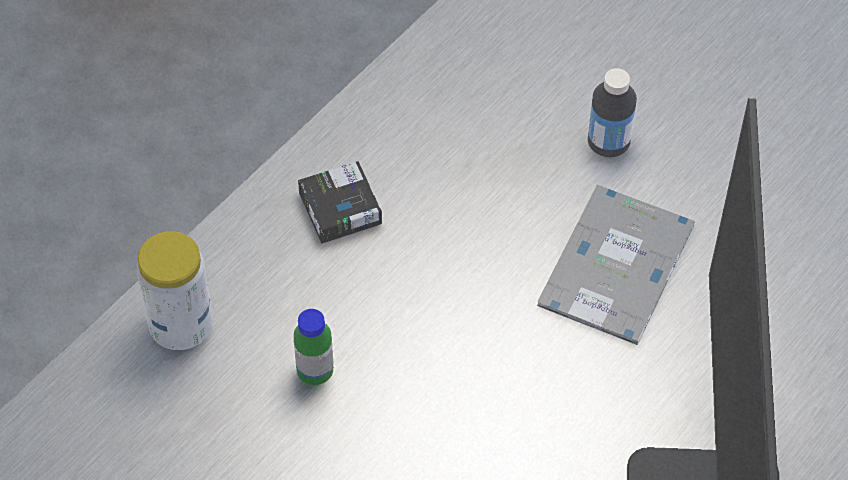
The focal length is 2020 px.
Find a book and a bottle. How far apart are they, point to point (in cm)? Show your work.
Book: at (616, 264), depth ≈ 241.0 cm
Bottle: at (313, 348), depth ≈ 226.2 cm
Gap in the image plane ≈ 36.5 cm
Depth gap = 241.0 - 226.2 = 14.8 cm
Distance = sqrt(gap in the image plane^2 + depth gap^2) = sqrt(36.5^2 + 14.8^2) = 39.4 cm
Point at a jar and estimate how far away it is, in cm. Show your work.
Location: (174, 290)
Opposite edges: (142, 297), (207, 284)
Span in pixels = sqrt((207 - 142)^2 + (297 - 284)^2) = 66 px
Physical span ≈ 7.5 cm
Depth = focal length * physical span / span in pixels = 2020 * 7.5 / 66 = 229.5 cm
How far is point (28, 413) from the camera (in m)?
2.31
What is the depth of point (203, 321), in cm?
232.3
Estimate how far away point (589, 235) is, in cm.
243.3
